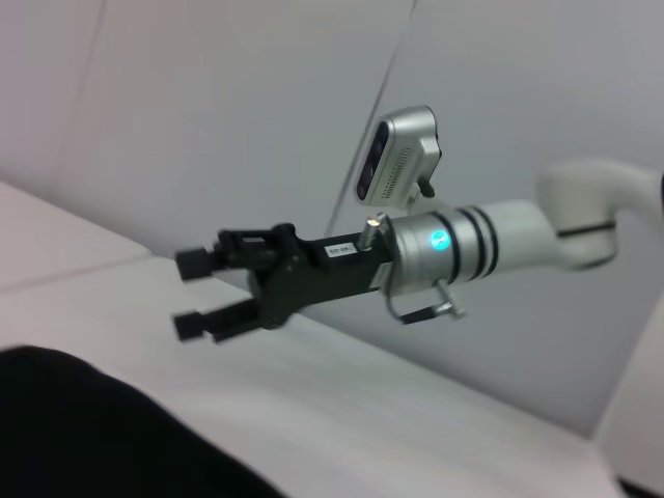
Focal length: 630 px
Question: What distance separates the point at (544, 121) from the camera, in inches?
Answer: The point at (544, 121) sits 28.5 inches from the camera.

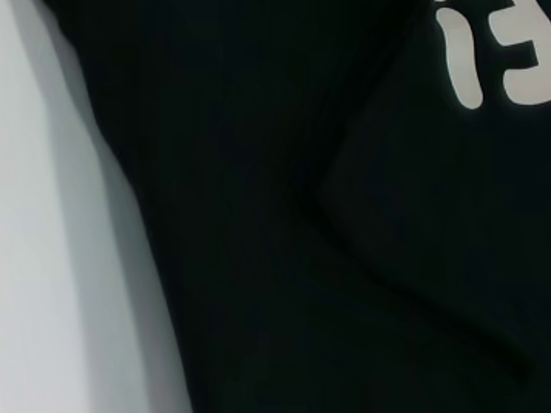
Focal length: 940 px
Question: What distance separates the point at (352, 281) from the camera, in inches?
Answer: The point at (352, 281) sits 9.5 inches from the camera.

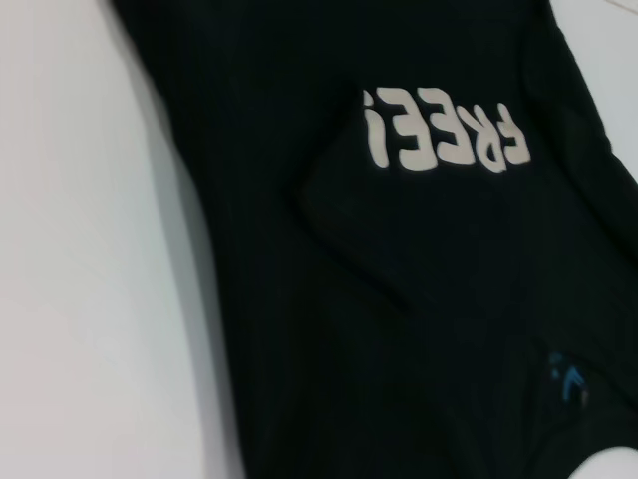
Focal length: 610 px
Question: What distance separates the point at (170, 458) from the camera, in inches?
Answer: The point at (170, 458) sits 8.2 inches from the camera.

